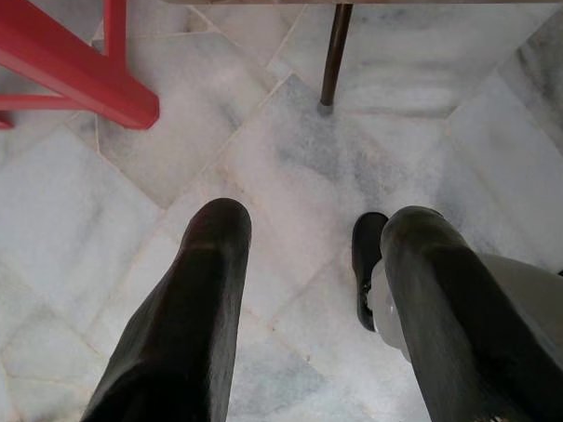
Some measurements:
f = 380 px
Q1. I want to know how far the floor at (298, 172) is from the point at (338, 8). Use centimeters. A rough figure will do.
A1. 26 cm

Q2. Tell me the distance from the camera to the floor at (298, 172). Use centimeters. A rough figure will do.
A2. 64 cm

Q3. What's the as-the-crow-flies distance from the point at (540, 92) to the point at (258, 184) (centimeters)? A rough figure will do.
A3. 50 cm

Q4. The point at (338, 8) and the point at (232, 419): which of them is farther from the lens?
A4. the point at (232, 419)

Q5. What is the depth value of the point at (90, 363) (centimeters)? A rough figure will do.
A5. 68 cm

Q6. What distance separates the point at (258, 184) from the camera (centimeters)? A rough figure will do.
A6. 65 cm

Q7. Can you estimate how far the point at (90, 363) is from the point at (232, 419) (centimeters)? A rough figure will do.
A7. 28 cm

